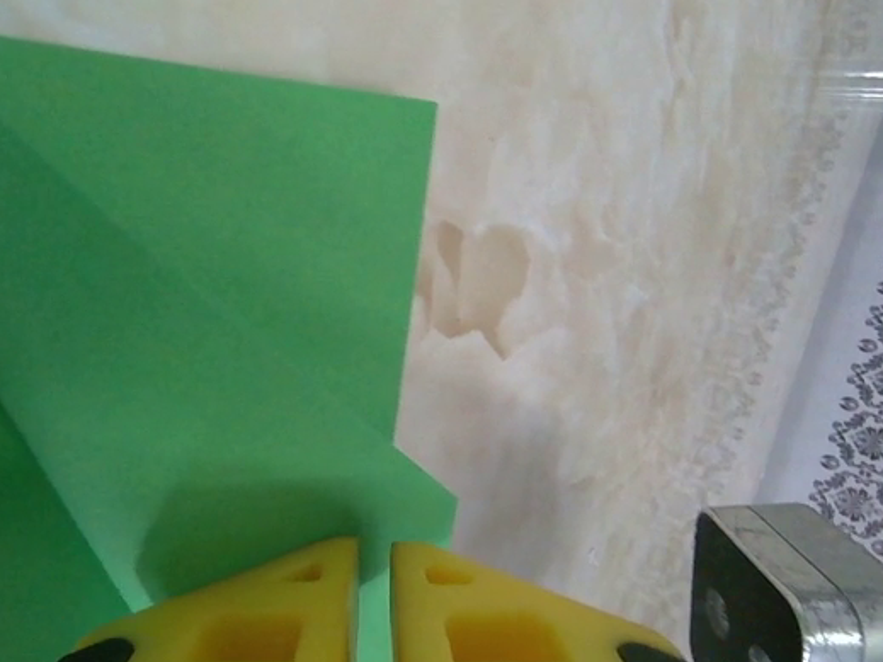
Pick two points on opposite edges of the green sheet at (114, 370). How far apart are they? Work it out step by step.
Actual size ≈ 7.1 cm
Edges: (53, 638), (185, 67)
Size in the image = √((185 - 53)² + (638 - 67)²) = 586 px
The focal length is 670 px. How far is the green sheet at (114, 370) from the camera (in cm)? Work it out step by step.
Depth = focal length · actual size / size in the image = 670 · 7.1 / 586 = 8.1 cm
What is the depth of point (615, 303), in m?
0.204
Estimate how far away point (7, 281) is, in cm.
6.6
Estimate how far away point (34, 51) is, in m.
0.064
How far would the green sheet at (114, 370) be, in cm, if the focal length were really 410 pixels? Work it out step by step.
Depth = focal length · actual size / size in the image = 410 · 7.1 / 586 = 5.0 cm
